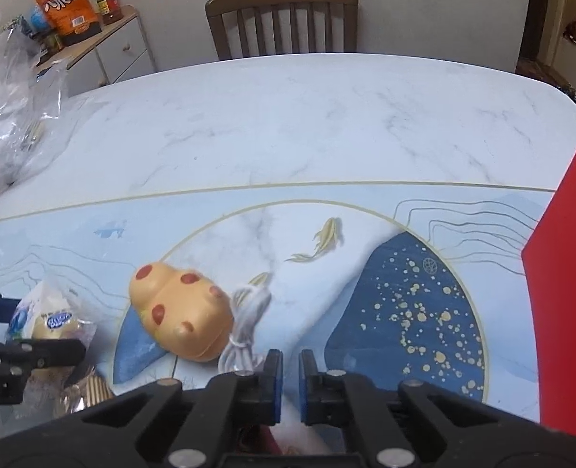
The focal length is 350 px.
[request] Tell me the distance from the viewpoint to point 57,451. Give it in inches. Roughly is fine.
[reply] 2
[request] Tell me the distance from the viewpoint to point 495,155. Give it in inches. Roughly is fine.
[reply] 12
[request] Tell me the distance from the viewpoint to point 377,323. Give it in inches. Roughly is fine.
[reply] 8
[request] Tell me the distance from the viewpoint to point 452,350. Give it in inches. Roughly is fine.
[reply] 7
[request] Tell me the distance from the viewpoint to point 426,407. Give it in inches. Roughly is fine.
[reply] 3
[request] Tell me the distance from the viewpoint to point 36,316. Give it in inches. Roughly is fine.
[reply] 7
